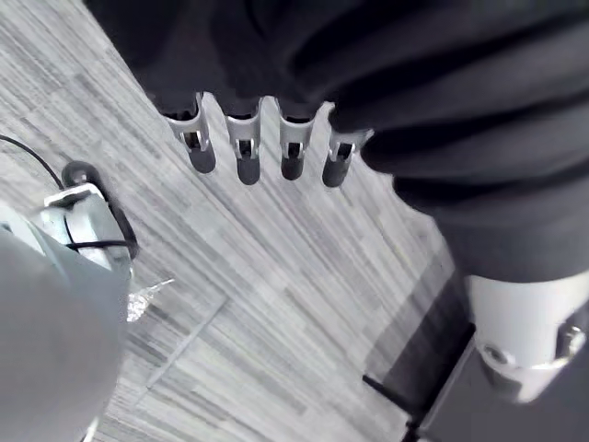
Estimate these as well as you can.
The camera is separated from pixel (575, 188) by 0.067 m.
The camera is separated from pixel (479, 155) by 0.067 m.
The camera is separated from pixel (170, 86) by 0.090 m.
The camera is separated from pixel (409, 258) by 1.008 m.
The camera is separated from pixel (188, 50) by 0.074 m.
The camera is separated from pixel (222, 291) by 0.670 m.
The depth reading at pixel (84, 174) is 0.496 m.
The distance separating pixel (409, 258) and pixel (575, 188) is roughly 1.002 m.
